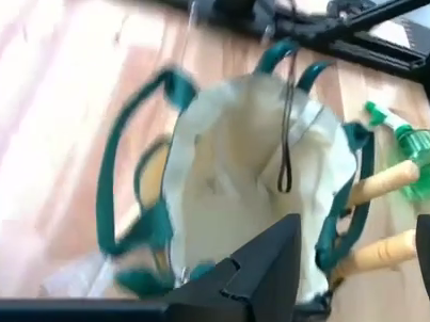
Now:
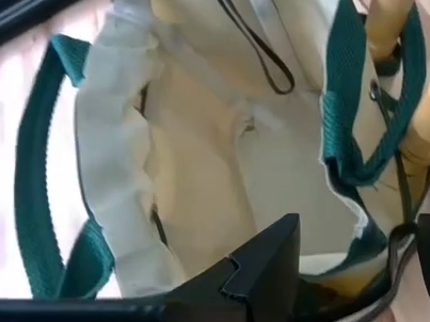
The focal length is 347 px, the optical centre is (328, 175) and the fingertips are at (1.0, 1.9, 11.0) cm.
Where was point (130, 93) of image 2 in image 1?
[201, 134]
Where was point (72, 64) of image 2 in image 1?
[182, 96]
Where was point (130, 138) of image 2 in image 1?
[188, 157]
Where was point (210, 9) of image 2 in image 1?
[270, 118]
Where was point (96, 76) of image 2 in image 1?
[193, 113]
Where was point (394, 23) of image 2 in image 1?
[363, 203]
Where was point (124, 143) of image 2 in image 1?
[185, 160]
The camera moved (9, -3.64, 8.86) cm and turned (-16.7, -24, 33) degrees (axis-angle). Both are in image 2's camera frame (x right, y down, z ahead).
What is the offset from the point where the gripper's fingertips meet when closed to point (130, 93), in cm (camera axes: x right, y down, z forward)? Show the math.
Same point in image 1: (201, 134)
Lens distortion: small
With the camera's turn undone = (201, 134) rotated by (16.7, 24, -33) degrees = (312, 72)
Disparity in x = 312 − 130 = 182 px
Pixels from centre = 312 − 328 = -16 px
Depth = (focal length × move right − pixels from centre × move ahead) ÷ disparity = (347 × 9 − (-16) × 8.86) ÷ 182 = (3123 − (-141.76)) ÷ 182 = 3264.76 ÷ 182 = 17.9 cm
Right of the camera = (x − centre x) × depth ÷ focal length = (130 − 328) × 17.9 ÷ 347 = -10.2 cm
Down from the camera = (y − centre y) × depth ÷ focal length = (93 − 175) × 17.9 ÷ 347 = -4.2 cm
From the fingertips = (right, down, depth) − fingertips = (-10.2, -4.2, 17.9) − (1.0, 1.9, 11.0) = (-11.2, -6.1, 6.9) cm
Between the fingers? no
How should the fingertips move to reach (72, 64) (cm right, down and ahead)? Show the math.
Same point in image 1: (182, 96)
Lens distortion: small
With the camera's turn undone = (182, 96) rotated by (16.7, 24, -33) degrees = (277, 52)
Disparity in x = 277 − 72 = 205 px
Pixels from centre = 277 − 328 = -51 px
Depth = (focal length × move right − pixels from centre × move ahead) ÷ disparity = (347 × 9 − (-51) × 8.86) ÷ 205 = (3123 − (-451.86)) ÷ 205 = 3574.86 ÷ 205 = 17.4 cm
Right of the camera ≈ -13.1 cm
Down from the camera ≈ -5.7 cm
From the fingertips = (right, down, depth) − fingertips = (-13.1, -5.7, 17.4) − (1.0, 1.9, 11.0) = (-14.1, -7.6, 6.4) cm
Between the fingers? no
